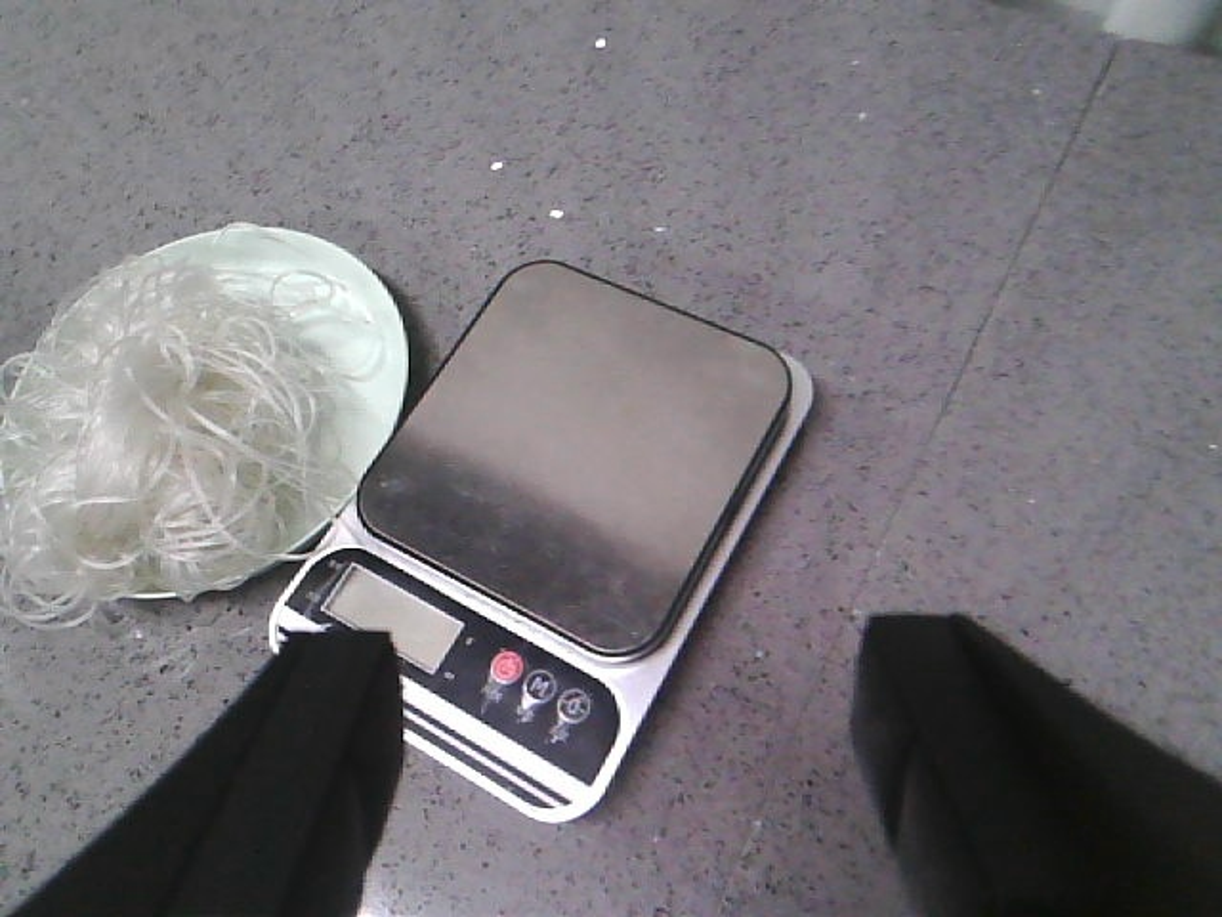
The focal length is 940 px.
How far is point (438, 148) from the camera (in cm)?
49.9
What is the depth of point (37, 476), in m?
0.365
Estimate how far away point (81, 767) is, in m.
0.369
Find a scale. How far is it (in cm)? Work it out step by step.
Pixel: (537, 539)
Edges: (415, 746), (652, 301)
Apparent span = √((652 − 415)² + (746 − 301)²) = 504 px
Physical span ≈ 19.7 cm
Depth = focal length × physical span ÷ apparent span = 940 × 19.7 ÷ 504 = 36.7 cm
